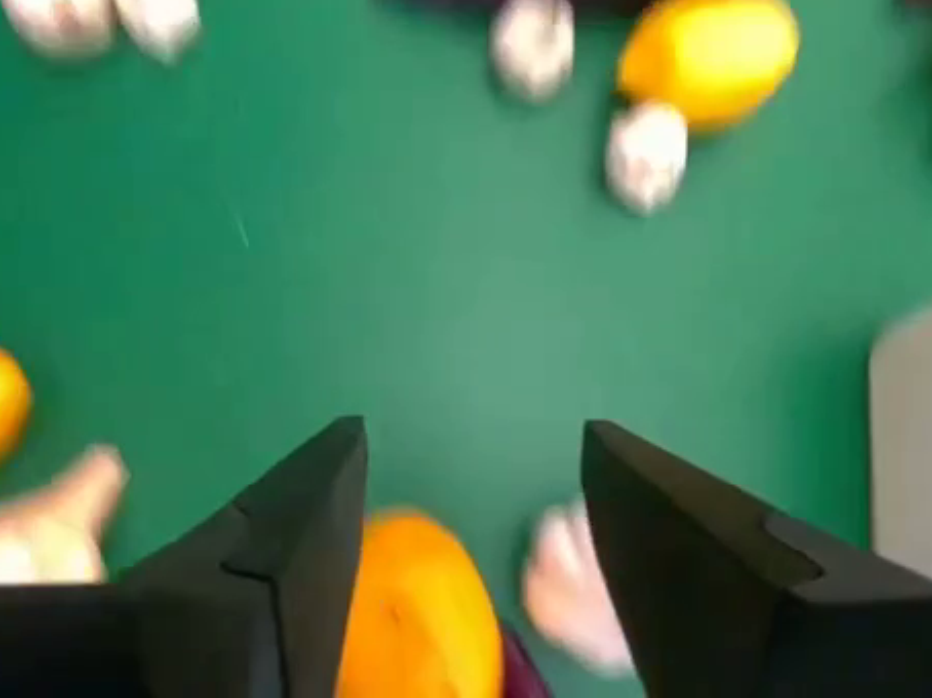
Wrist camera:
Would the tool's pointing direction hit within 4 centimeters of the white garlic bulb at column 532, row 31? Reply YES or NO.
NO
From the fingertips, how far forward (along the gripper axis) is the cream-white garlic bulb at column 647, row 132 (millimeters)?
169
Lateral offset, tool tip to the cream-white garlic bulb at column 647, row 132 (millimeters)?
right 77
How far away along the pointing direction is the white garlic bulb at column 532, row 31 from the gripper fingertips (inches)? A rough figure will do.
8
